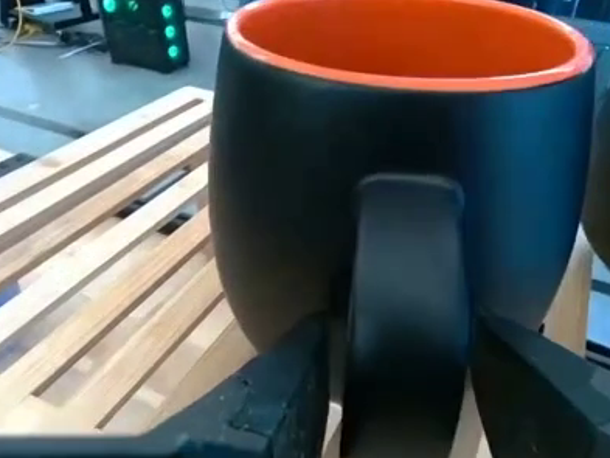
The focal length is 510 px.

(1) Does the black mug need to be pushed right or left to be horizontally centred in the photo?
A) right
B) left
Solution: B)
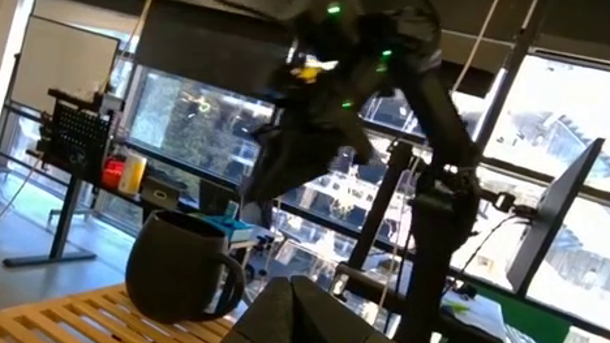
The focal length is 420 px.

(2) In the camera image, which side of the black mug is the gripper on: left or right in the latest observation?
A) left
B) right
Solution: B)
